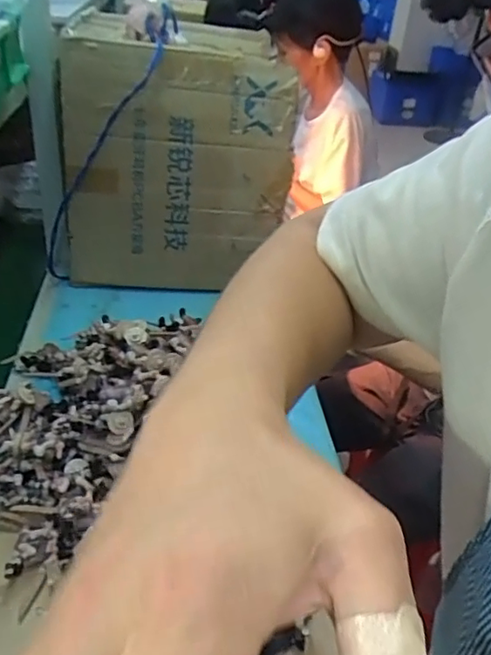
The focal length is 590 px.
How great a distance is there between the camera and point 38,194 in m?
1.215

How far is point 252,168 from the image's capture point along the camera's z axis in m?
0.988

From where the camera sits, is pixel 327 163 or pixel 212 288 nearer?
pixel 212 288

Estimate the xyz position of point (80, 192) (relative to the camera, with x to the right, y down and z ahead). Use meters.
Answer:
(-0.264, -0.217, 0.950)

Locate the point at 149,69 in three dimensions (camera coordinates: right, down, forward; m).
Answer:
(-0.145, -0.390, 0.896)

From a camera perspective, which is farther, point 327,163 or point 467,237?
point 327,163

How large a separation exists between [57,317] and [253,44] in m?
0.662

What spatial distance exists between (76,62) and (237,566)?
0.877m

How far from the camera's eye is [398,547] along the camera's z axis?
0.475ft

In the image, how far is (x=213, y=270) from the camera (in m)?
1.062

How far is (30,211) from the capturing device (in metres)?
1.244

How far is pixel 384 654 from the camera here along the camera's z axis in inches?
5.05

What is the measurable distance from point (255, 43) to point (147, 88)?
39.3 centimetres

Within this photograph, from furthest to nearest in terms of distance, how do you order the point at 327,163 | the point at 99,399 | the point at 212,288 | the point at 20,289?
the point at 327,163 → the point at 20,289 → the point at 212,288 → the point at 99,399

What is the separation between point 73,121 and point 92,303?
0.294 m

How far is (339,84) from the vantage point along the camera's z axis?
1.527 meters

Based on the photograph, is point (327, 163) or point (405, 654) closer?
point (405, 654)

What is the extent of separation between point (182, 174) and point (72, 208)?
7.40 inches

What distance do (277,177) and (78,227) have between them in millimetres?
346

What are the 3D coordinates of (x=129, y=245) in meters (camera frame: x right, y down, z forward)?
(-0.200, -0.142, 1.022)

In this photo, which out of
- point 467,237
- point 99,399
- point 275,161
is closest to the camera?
point 467,237

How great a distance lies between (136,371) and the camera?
2.228 ft

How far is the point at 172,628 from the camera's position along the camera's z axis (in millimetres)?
115
